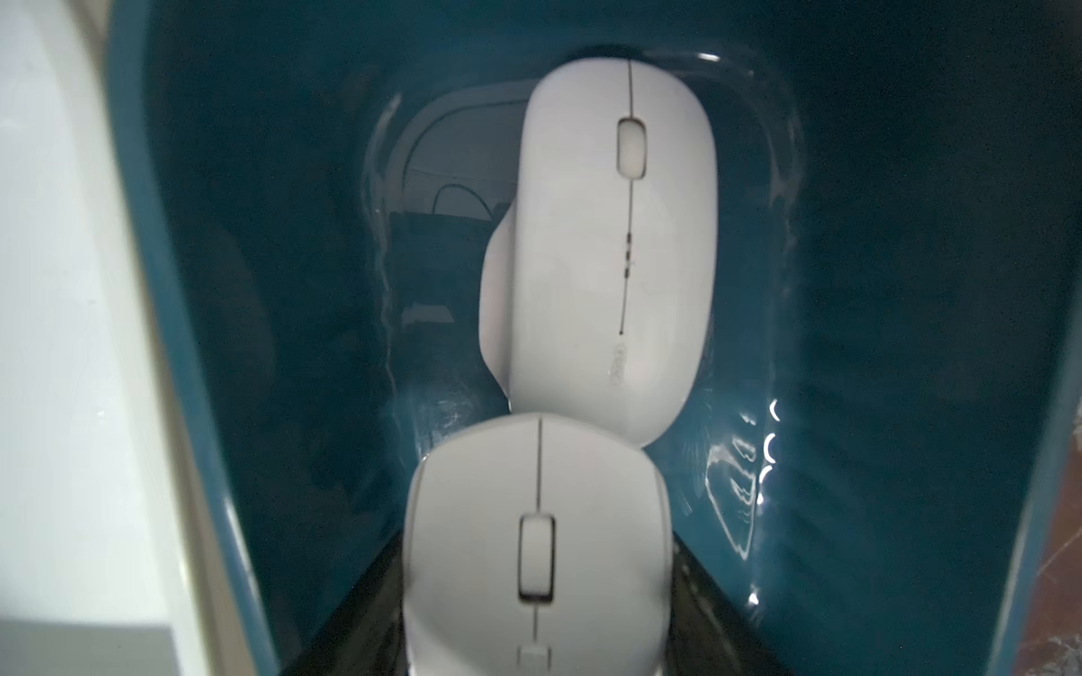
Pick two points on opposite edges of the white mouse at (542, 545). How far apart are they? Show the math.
True span ≈ 5.6 cm
Opposite edges: (403, 545), (671, 545)
Span in the image = 671 - 403 = 268 px
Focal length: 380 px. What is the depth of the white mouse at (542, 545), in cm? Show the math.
Distance = focal length * true span / span in the image = 380 * 5.6 / 268 = 7.9 cm
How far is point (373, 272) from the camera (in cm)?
11.9
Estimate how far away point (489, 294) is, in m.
0.120
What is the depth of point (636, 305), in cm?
9.9
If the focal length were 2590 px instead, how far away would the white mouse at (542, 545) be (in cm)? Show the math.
Distance = focal length * true span / span in the image = 2590 * 5.6 / 268 = 54.1 cm
